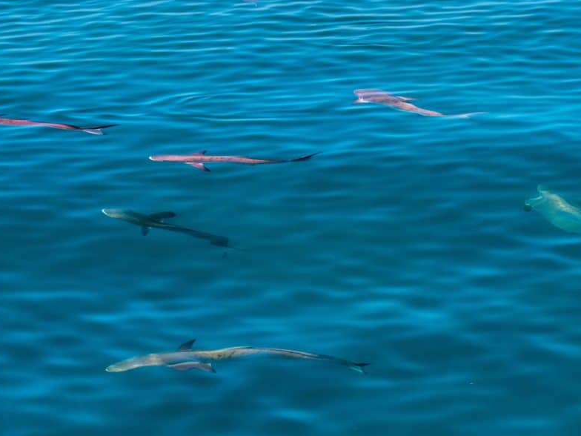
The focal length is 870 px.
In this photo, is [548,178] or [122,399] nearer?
[122,399]

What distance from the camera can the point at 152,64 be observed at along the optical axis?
14.9 meters

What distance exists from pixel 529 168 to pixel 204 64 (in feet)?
21.4

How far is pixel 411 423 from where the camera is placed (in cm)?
623

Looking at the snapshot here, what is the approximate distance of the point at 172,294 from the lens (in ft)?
26.0

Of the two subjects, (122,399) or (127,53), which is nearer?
(122,399)

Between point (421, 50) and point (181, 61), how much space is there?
13.7 ft

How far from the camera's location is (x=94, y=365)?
22.9 ft

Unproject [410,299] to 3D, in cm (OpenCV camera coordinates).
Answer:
(107, 73, 772)

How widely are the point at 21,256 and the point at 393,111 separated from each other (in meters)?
5.86

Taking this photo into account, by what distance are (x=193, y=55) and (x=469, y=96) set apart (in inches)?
202

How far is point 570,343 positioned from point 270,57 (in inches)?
359

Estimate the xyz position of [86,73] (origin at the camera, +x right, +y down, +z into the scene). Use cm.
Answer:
(-338, -240, 1437)

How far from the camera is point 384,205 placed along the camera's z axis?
374 inches

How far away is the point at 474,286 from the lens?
7899 millimetres

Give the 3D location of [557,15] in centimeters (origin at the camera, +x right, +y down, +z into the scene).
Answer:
(521, -395, 1685)

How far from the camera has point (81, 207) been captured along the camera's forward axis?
9681mm

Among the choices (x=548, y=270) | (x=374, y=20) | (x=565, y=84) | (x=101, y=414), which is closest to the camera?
(x=101, y=414)

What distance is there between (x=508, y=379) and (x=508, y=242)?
2.29 m

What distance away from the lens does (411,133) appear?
11490 mm

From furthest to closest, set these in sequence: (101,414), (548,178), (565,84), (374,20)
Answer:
(374,20) > (565,84) > (548,178) > (101,414)

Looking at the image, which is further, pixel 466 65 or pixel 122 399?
pixel 466 65

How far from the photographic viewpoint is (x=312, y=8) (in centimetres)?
1794
